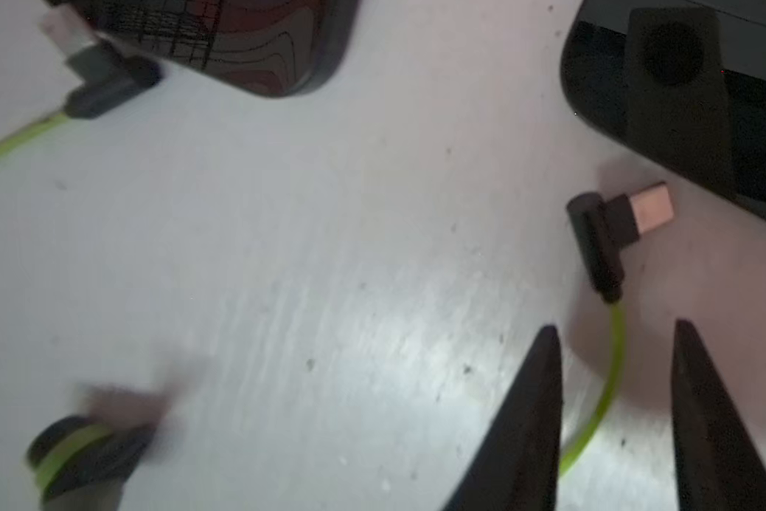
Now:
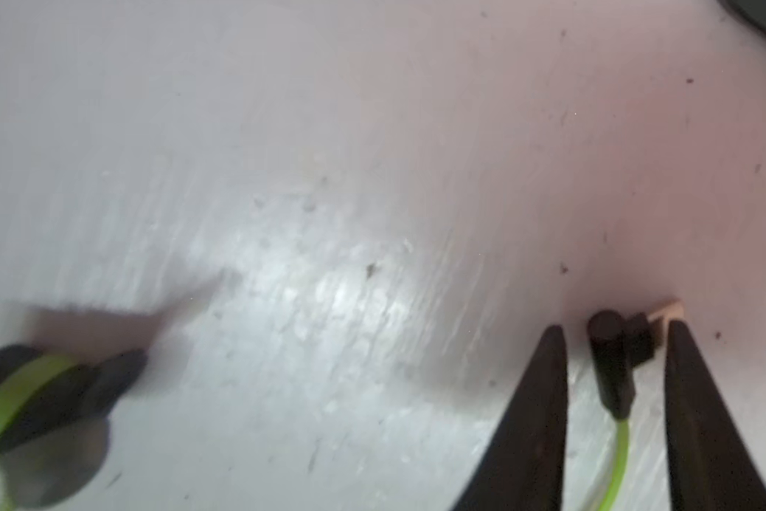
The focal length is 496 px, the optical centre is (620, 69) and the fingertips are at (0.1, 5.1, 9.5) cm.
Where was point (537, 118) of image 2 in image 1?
[433, 226]
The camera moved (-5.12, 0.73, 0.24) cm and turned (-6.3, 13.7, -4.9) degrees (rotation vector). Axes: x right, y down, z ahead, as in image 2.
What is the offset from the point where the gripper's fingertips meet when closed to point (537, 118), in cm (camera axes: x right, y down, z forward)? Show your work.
Same point in image 1: (433, 226)
Lens distortion: small
Corrected for the turn = (433, 226) rotated by (6.3, -13.7, 4.9) degrees = (277, 161)
Parallax in x = 277 - 537 = -260 px
Pixels from centre = 277 - 620 = -343 px
Depth = (focal length · move right - pixels from centre · move ahead) / parallax = (496 · (-5.12) - (-343) · 0.24) / (-260) = (-2539.52 - (-82.32)) / (-260) = -2457.2 / (-260) = 9.5 cm
Right of the camera = (x - centre x) · depth / focal length = (537 - 620) · 9.5 / 496 = -1.6 cm
Down from the camera = (y - centre y) · depth / focal length = (118 - 69) · 9.5 / 496 = 0.9 cm
From the fingertips = (right, down, depth) - fingertips = (-1.6, 0.9, 9.5) - (0.1, 5.1, 9.5) = (-1.7, -4.2, 0.0) cm
Between the fingers? no
